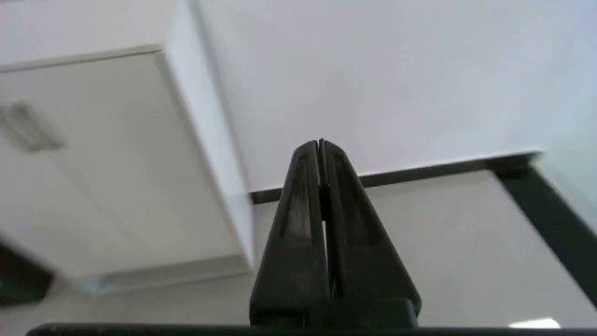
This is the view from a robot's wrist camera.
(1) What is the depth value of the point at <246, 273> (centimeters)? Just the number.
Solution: 106.5
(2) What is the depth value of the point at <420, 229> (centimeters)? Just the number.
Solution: 114.9
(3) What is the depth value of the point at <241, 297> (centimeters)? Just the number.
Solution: 101.7
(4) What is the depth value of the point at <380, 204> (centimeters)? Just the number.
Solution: 119.5
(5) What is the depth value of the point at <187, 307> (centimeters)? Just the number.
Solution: 100.6
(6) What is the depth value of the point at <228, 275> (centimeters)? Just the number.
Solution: 106.1
